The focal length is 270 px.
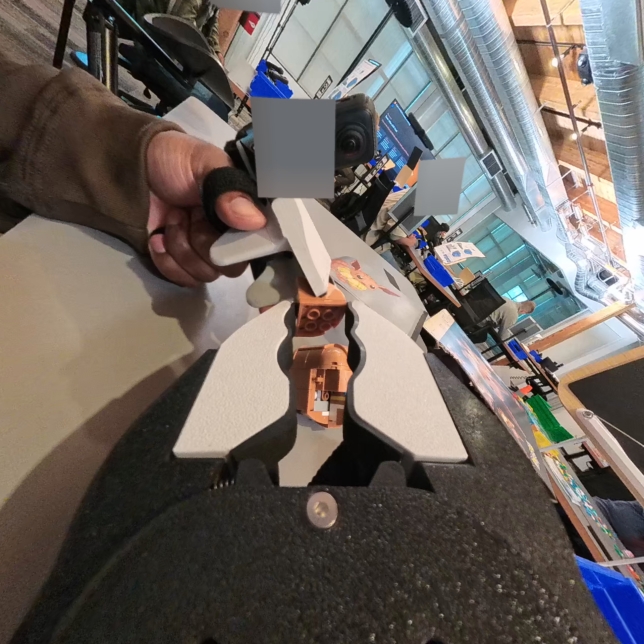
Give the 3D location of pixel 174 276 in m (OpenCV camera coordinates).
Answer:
(-0.109, -0.034, 0.199)

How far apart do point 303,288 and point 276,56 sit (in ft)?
20.45

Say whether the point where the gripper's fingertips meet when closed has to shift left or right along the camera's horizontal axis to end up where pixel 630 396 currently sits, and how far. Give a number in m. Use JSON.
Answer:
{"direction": "right", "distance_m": 0.474}

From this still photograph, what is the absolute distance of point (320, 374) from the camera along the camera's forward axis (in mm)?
213

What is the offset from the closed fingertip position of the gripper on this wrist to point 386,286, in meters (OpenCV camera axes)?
(0.162, -0.080, 0.530)

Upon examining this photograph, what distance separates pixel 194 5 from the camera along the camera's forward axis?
50.54 inches

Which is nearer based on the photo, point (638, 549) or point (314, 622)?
point (314, 622)

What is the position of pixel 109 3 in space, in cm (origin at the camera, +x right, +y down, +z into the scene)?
(-25.3, -37.8, 32.1)

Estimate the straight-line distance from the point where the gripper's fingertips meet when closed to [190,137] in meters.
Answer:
0.14

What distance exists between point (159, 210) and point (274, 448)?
0.19 meters

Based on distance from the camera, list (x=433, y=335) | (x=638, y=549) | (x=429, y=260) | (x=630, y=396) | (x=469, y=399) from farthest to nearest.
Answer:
(x=429, y=260)
(x=638, y=549)
(x=630, y=396)
(x=433, y=335)
(x=469, y=399)

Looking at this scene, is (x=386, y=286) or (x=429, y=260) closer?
(x=386, y=286)

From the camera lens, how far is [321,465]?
8.36 inches

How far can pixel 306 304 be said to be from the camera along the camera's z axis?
12.9 cm

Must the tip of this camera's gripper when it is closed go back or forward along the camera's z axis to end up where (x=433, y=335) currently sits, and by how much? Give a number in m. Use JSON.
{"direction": "forward", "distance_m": 0.240}

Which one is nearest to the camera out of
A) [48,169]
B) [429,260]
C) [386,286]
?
[48,169]

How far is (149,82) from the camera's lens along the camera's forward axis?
1399 mm

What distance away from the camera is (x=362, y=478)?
0.20 m

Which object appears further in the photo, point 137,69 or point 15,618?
point 137,69

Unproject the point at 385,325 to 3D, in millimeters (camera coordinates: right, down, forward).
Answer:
(26, 1, 110)

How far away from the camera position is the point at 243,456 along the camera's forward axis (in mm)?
64

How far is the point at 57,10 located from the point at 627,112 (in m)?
4.54

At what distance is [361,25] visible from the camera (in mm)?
4520

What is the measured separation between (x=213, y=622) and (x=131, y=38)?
0.57 m

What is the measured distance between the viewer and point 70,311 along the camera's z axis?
0.15 metres

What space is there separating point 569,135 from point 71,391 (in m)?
6.26

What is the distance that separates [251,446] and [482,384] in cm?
43.9
